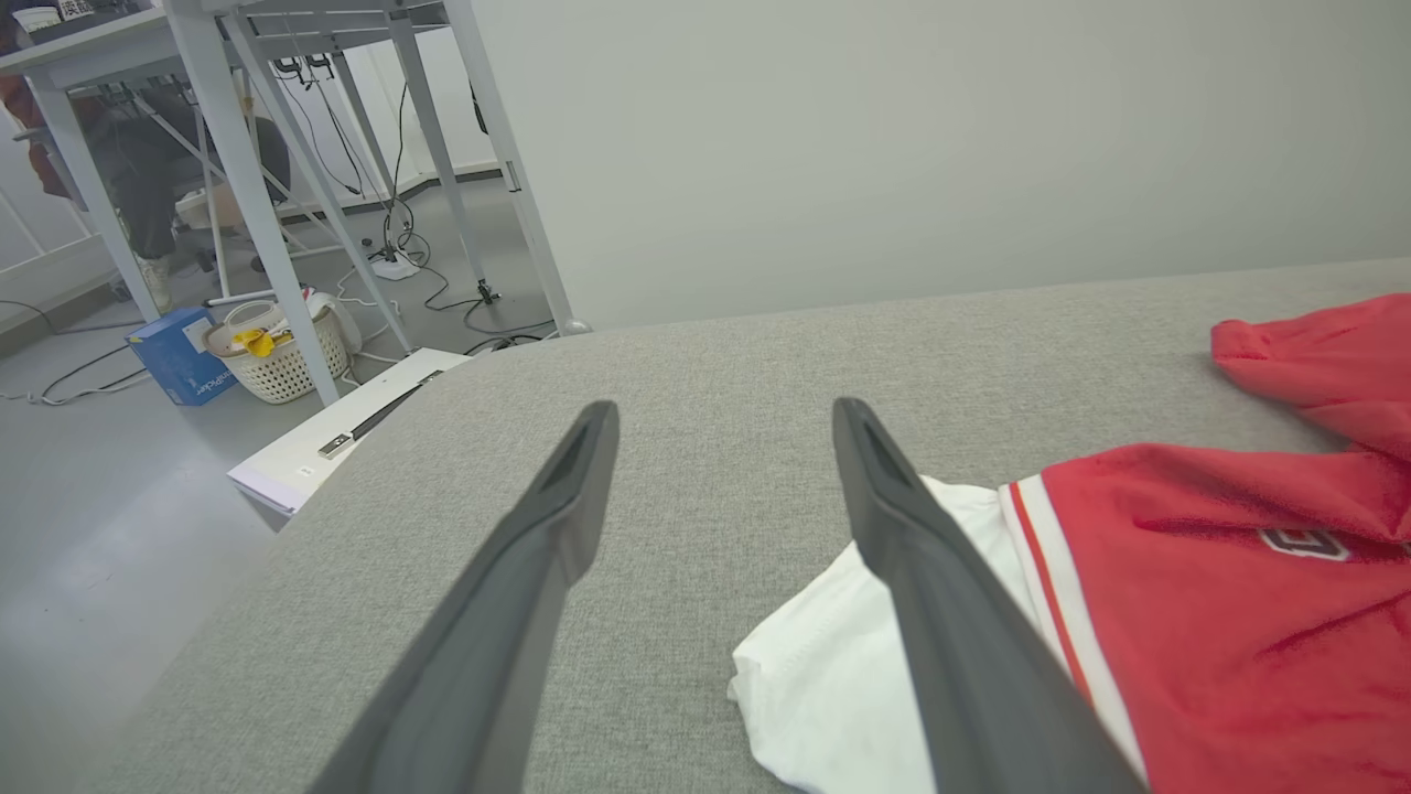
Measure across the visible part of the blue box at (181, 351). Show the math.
Real size ≈ 19.4 cm
Edge pixels: (163, 317), (208, 399)
Size in pixels = √((208 − 163)² + (399 − 317)²) = 94 px
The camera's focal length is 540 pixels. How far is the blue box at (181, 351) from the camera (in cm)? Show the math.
Depth = focal length × real size ÷ size in pixels = 540 × 19.4 ÷ 94 = 111.4 cm
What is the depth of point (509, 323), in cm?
125.0
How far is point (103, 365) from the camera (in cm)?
145.6
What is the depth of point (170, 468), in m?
0.984
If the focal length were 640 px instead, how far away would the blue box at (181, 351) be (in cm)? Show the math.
Depth = focal length × real size ÷ size in pixels = 640 × 19.4 ÷ 94 = 132.1 cm
